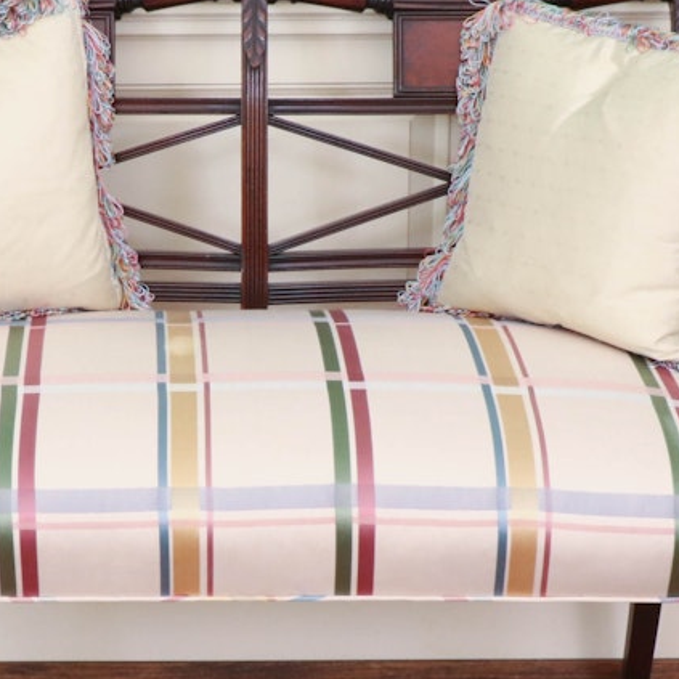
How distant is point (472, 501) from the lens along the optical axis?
1.70 meters

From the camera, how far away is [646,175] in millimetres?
1879

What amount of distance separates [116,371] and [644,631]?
0.80 meters

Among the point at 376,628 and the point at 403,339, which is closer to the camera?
the point at 403,339

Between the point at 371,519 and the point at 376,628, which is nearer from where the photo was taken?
the point at 371,519

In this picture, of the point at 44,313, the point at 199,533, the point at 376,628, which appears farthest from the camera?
the point at 376,628

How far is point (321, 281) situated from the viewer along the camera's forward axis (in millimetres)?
2243

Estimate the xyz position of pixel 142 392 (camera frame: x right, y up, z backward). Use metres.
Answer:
(-0.20, -0.05, -1.79)

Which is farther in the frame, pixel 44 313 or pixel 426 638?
pixel 426 638

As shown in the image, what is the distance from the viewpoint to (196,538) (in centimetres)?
169

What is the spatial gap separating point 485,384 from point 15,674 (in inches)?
34.2

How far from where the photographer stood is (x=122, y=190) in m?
2.26

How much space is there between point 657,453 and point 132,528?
0.51 meters

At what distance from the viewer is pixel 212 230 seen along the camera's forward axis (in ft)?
7.54

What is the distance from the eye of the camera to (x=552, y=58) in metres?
1.98

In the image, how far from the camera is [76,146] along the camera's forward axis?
1975 millimetres

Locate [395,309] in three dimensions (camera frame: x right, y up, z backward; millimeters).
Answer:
(66, 36, -2144)

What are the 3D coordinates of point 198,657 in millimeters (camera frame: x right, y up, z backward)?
(-187, -421, -2356)

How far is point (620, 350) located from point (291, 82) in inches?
22.9

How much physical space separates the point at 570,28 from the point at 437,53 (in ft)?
0.72

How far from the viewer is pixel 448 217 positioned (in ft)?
6.97

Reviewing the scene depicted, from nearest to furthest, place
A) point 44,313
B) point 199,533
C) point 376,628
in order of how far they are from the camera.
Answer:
1. point 199,533
2. point 44,313
3. point 376,628

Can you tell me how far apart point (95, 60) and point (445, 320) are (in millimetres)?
492
